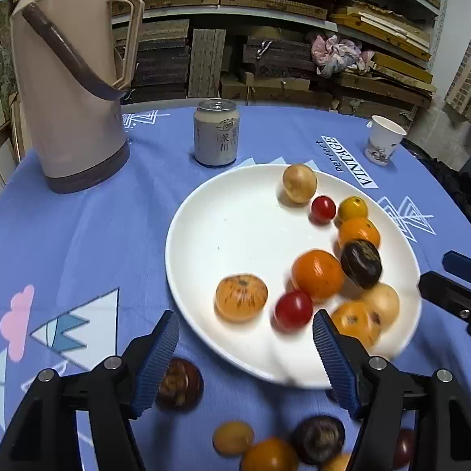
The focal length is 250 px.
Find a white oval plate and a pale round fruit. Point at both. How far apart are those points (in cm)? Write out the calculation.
White oval plate: at (233, 226), depth: about 26.5 cm
Pale round fruit: at (300, 179), depth: about 26.8 cm
Offset across the image: about 9.3 cm
Depth offset = 26.8 - 26.5 = 0.3 cm
Distance = sqrt(offset across the image^2 + depth offset^2) = sqrt(9.3^2 + 0.3^2) = 9.3 cm
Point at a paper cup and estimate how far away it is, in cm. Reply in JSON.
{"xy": [385, 137], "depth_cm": 37.1}
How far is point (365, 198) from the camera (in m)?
0.284
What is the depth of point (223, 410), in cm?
15.9
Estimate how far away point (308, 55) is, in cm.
95.8
